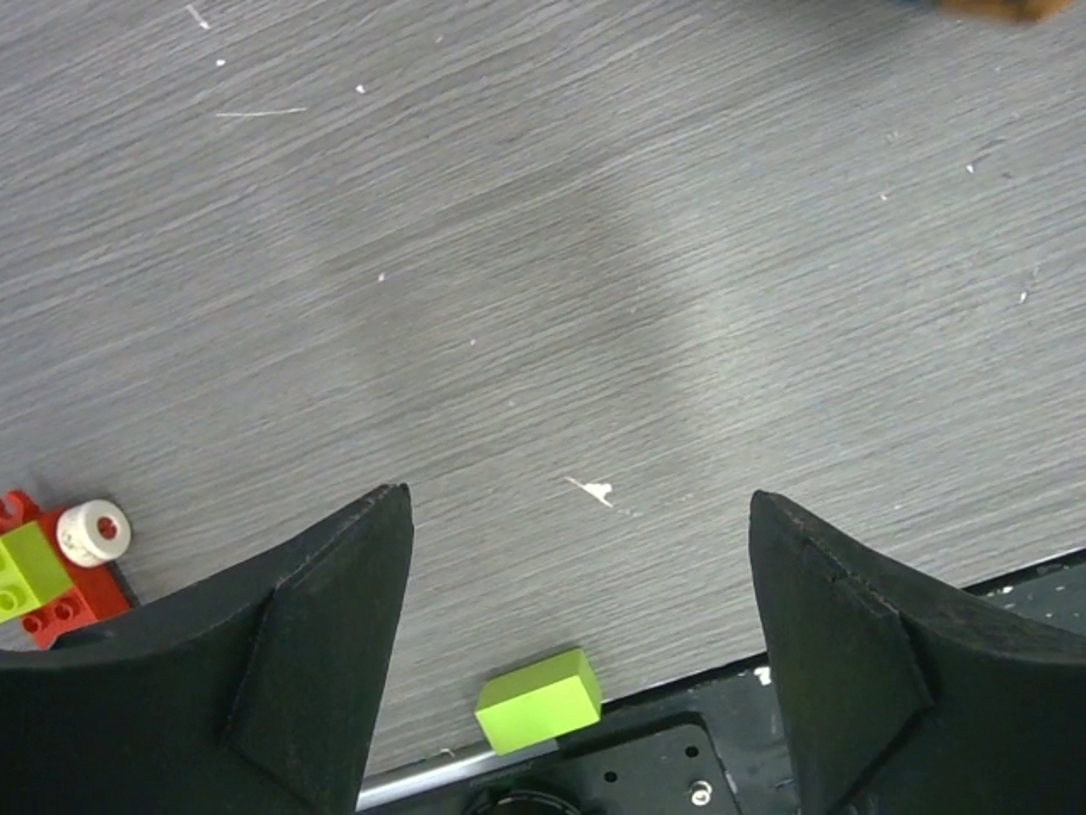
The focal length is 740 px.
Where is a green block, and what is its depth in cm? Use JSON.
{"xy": [538, 703], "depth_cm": 31.8}
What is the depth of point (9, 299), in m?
0.309
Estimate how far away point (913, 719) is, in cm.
7.4
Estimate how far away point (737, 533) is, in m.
0.322
